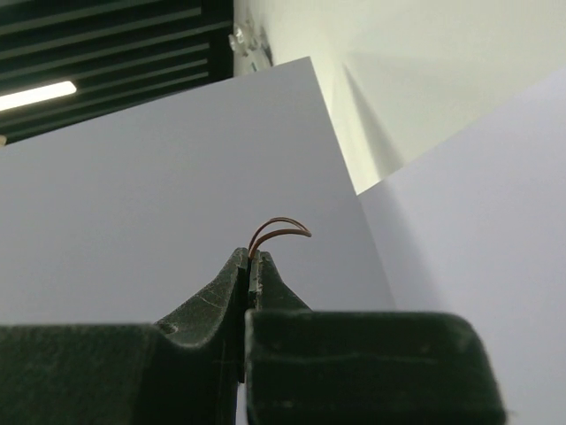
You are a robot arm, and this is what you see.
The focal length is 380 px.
How far is pixel [550, 202] from where the picture was taken?
approx. 37.5 cm
Range to pixel [229, 295]?
approx. 9.7 cm
What's the straight distance from pixel [112, 86] over to pixel [49, 305]?
approx. 272.3 cm
Say the depth of pixel [330, 297].
approx. 77.6 cm
pixel [112, 86] further from lens than pixel [450, 220]
True or false?
true
